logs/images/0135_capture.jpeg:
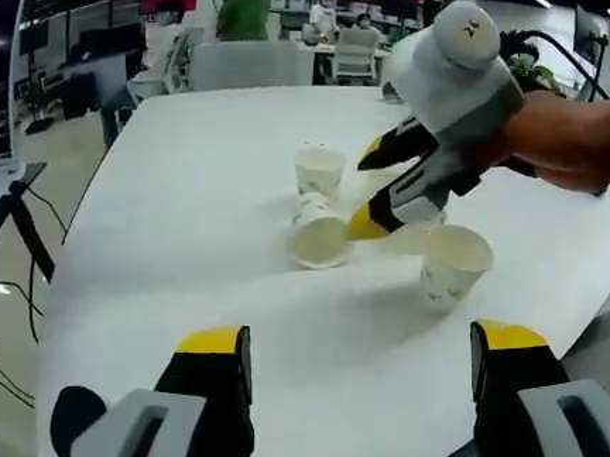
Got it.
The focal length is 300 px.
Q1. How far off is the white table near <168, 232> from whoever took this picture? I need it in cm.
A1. 41 cm

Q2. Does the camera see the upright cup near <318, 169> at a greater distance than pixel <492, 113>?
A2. yes

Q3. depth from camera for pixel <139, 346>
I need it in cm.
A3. 27 cm

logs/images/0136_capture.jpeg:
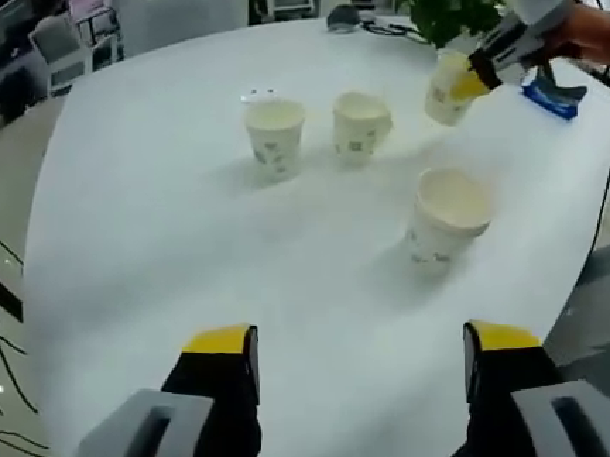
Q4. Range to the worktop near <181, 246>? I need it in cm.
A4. 33 cm

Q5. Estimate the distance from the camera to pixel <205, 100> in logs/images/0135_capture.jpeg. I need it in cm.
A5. 94 cm

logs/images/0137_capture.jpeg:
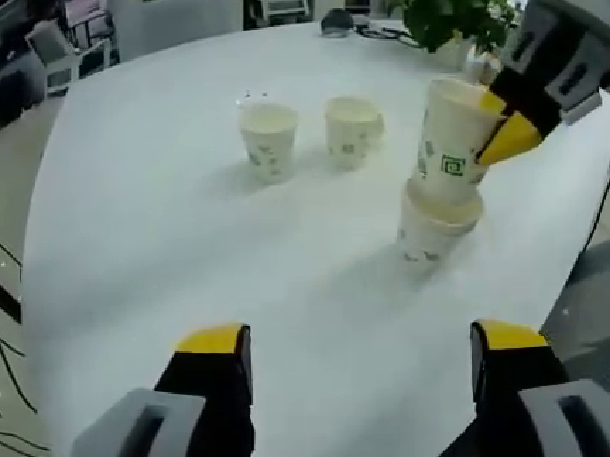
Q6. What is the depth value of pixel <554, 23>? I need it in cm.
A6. 11 cm

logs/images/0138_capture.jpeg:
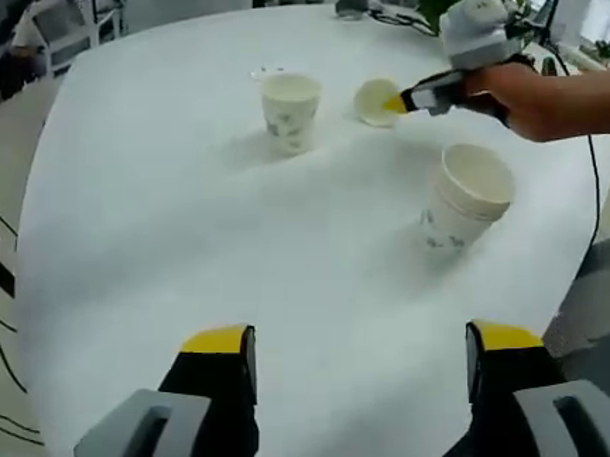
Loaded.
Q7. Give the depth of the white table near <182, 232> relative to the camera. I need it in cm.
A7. 30 cm

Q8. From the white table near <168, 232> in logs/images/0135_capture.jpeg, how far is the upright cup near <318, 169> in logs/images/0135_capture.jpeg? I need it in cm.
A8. 24 cm

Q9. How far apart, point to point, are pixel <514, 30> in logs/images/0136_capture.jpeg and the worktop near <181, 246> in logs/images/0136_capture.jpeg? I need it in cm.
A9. 45 cm

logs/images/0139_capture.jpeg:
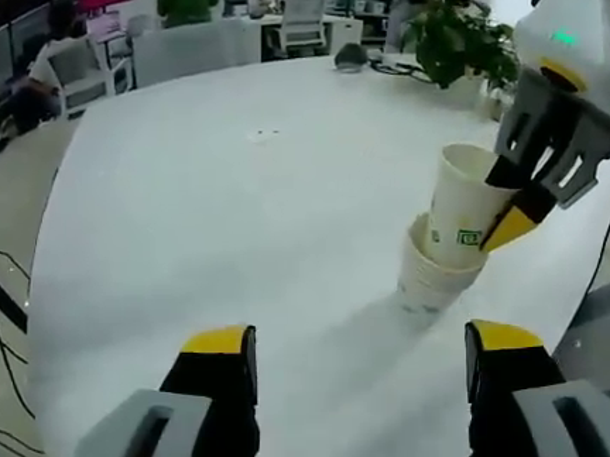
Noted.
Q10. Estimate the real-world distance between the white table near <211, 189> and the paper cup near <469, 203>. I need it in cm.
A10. 39 cm

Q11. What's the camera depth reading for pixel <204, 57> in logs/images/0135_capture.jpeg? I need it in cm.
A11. 96 cm

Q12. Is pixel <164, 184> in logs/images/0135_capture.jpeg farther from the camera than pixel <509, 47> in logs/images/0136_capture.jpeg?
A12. yes

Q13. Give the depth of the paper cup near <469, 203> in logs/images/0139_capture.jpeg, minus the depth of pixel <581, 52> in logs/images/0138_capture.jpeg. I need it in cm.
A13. -175 cm

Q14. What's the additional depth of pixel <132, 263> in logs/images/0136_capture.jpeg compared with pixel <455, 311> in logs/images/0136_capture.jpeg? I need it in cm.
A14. 4 cm

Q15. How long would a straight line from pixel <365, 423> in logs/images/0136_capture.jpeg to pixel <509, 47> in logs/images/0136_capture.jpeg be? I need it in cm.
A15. 40 cm

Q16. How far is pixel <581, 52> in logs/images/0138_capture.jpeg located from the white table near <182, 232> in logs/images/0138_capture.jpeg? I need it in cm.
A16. 430 cm

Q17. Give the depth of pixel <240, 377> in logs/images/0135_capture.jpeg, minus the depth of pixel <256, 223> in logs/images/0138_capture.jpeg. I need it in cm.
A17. -23 cm

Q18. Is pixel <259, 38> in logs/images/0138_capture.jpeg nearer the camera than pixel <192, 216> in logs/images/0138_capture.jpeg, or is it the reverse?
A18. pixel <192, 216> in logs/images/0138_capture.jpeg

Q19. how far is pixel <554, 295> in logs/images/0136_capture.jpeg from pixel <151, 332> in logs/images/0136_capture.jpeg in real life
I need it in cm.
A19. 44 cm

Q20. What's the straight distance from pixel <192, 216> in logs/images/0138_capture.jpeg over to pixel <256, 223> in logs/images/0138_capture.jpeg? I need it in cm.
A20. 7 cm

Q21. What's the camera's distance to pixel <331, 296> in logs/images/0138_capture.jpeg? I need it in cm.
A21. 27 cm

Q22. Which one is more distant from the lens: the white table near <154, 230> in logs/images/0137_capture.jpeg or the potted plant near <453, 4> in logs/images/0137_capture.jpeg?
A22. the potted plant

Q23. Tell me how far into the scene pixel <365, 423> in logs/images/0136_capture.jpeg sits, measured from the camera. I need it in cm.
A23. 21 cm

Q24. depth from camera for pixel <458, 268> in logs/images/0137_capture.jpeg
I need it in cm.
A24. 30 cm

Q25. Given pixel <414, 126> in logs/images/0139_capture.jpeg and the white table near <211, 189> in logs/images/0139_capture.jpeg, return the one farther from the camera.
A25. pixel <414, 126> in logs/images/0139_capture.jpeg

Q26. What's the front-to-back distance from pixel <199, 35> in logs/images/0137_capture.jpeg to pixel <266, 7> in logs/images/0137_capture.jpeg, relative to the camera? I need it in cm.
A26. 129 cm

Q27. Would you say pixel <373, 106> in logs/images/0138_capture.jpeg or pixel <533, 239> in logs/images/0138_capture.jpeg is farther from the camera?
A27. pixel <373, 106> in logs/images/0138_capture.jpeg

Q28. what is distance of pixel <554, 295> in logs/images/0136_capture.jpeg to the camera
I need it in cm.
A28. 26 cm

